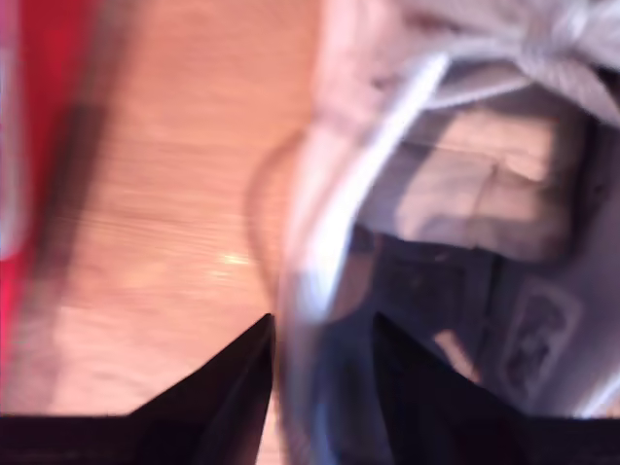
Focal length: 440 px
The z-distance from the camera to the point at (40, 265) is 210 mm.
Between the point at (23, 147) and the point at (179, 413), the lens is nearest to the point at (179, 413).
Seen from the camera, the point at (83, 348) lies at a depth of 211 mm.
The range from the camera to the point at (538, 189) is 155 mm.
Relative to the camera, the point at (143, 102) sits at a depth of 194 mm.
